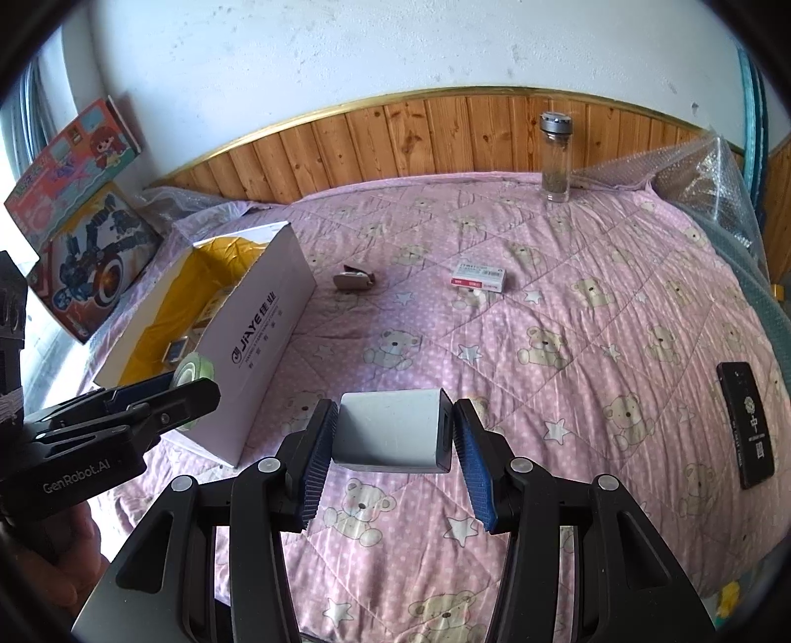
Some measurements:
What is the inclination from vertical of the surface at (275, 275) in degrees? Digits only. 1
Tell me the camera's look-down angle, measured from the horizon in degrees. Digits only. 46
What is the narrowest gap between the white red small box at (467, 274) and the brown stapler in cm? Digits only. 11.0
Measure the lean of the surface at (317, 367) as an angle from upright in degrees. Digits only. 90
